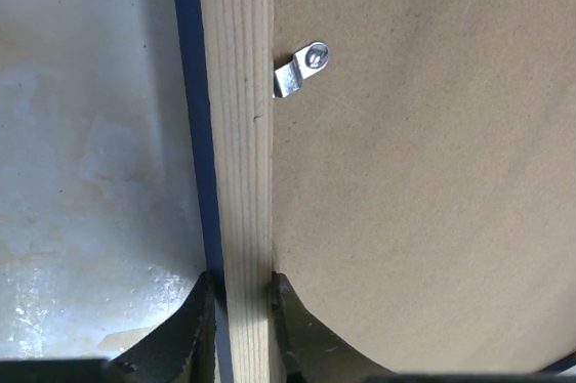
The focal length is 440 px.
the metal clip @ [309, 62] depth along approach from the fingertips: 0.026 metres
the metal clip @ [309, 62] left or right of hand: right
